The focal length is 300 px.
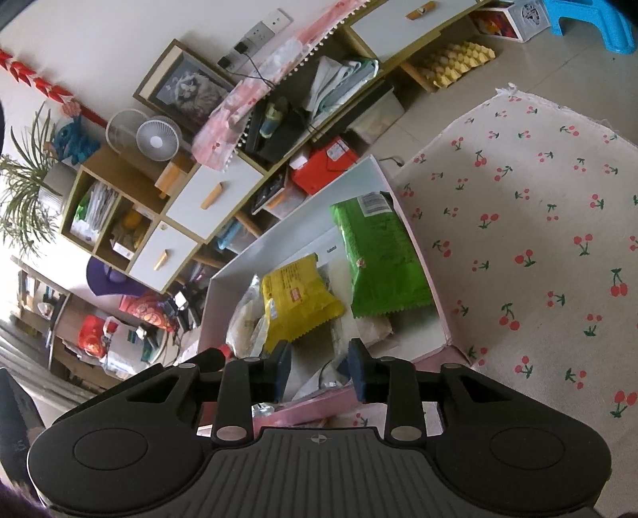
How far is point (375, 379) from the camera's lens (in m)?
0.089

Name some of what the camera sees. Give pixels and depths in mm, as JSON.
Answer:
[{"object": "green pack", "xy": [379, 259], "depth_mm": 187}, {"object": "yellow pack", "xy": [297, 301], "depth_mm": 223}, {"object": "silver pack", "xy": [325, 373], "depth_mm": 160}]

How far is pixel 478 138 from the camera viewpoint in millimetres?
221

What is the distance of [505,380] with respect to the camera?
136mm

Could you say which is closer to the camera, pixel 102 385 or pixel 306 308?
pixel 306 308

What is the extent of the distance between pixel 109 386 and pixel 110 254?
5.010ft

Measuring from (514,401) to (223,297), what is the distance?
0.345 meters

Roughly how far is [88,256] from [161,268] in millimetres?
618

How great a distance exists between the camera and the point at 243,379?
0.080 metres

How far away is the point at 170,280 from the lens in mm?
1215

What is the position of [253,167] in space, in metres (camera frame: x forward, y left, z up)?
(0.942, 0.224, 0.364)

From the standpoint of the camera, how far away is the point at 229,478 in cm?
4.2

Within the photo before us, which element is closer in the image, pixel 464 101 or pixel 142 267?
pixel 464 101

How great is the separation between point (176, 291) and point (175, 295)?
0.085 ft

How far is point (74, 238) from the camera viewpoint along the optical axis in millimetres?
972

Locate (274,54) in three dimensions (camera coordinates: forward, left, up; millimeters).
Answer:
(748, 146, 701)

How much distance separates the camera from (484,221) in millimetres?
192

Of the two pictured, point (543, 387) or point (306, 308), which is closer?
point (543, 387)
